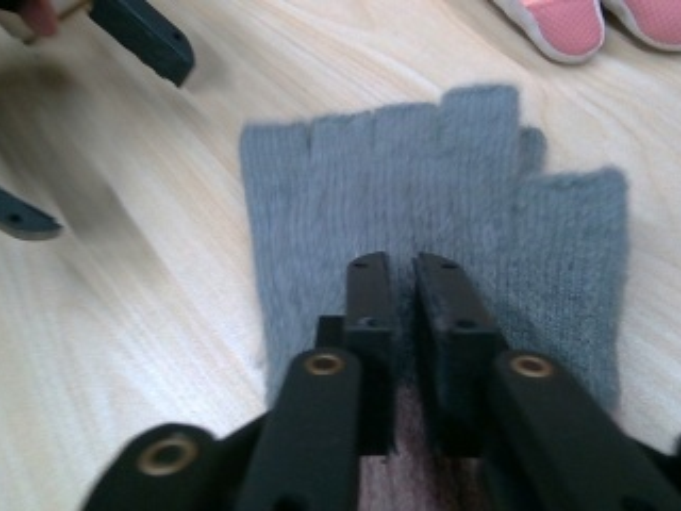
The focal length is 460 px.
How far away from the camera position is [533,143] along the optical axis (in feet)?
0.506

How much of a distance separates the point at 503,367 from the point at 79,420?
14.6 centimetres

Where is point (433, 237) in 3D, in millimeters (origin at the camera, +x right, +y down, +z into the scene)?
(27, -5, 132)

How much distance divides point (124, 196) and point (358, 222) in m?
0.105

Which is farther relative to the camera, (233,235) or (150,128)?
(150,128)

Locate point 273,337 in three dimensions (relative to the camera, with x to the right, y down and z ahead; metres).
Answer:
(-0.020, 0.024, 0.136)

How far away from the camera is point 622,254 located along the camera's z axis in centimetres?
11.3

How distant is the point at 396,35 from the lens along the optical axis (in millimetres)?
194

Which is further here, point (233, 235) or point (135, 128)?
point (135, 128)

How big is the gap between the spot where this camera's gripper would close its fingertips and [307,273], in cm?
3.7

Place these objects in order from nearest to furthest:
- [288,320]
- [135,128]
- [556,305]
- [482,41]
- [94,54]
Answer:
1. [556,305]
2. [288,320]
3. [482,41]
4. [135,128]
5. [94,54]

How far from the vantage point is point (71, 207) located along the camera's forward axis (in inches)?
7.58

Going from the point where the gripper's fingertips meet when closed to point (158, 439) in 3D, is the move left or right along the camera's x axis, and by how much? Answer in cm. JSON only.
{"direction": "left", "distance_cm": 3.5}

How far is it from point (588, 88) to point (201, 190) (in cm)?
15.0

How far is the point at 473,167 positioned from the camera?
0.455ft

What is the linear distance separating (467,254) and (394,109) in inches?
2.56

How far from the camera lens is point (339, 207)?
5.86 inches

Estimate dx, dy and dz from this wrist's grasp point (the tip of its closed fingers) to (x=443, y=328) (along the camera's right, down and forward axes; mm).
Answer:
(5, 4, -36)

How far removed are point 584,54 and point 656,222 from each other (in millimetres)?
66

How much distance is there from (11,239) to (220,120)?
0.099 metres

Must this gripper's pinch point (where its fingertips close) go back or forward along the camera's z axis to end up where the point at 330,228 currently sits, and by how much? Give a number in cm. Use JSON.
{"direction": "forward", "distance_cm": 3.4}

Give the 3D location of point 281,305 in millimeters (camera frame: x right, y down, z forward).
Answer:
(-17, 15, 139)

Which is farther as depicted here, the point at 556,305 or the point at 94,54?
the point at 94,54

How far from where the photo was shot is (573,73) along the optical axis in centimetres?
16.9

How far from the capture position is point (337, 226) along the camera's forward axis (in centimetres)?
14.5

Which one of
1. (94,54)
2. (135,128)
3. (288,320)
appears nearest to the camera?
(288,320)

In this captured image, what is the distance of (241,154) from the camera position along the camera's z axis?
170mm
